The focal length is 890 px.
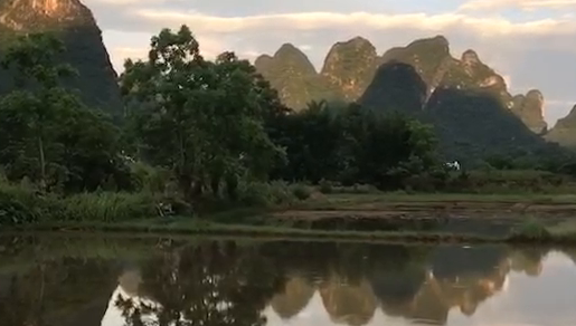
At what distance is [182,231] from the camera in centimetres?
1941

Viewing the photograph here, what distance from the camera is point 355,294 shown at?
457 inches

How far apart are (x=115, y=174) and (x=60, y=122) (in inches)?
105

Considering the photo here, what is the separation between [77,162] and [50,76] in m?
2.86

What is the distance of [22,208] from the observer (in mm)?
20453

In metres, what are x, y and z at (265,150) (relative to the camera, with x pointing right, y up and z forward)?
(-0.63, 0.36, 25.39)

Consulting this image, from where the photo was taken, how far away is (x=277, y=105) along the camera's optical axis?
39.3 m

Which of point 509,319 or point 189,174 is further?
point 189,174

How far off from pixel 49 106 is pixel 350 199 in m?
12.0

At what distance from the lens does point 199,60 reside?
24.3m

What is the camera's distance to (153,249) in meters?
16.8

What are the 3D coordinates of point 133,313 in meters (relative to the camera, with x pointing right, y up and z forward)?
(-1.79, -1.75, 10.43)

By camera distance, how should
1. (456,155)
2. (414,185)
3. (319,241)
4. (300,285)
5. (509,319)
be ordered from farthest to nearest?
(456,155), (414,185), (319,241), (300,285), (509,319)

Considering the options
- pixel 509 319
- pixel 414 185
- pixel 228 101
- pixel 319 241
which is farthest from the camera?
pixel 414 185

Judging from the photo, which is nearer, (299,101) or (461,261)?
(461,261)

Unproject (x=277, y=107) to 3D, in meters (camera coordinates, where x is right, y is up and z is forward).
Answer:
(-0.43, 2.42, 39.15)

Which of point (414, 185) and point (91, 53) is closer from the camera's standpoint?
point (414, 185)

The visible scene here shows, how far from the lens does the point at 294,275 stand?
43.7 ft

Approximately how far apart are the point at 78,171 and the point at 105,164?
0.82 metres

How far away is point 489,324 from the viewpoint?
31.2 feet

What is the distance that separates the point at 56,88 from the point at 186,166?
151 inches

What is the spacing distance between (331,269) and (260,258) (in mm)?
1823

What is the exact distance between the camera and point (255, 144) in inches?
974
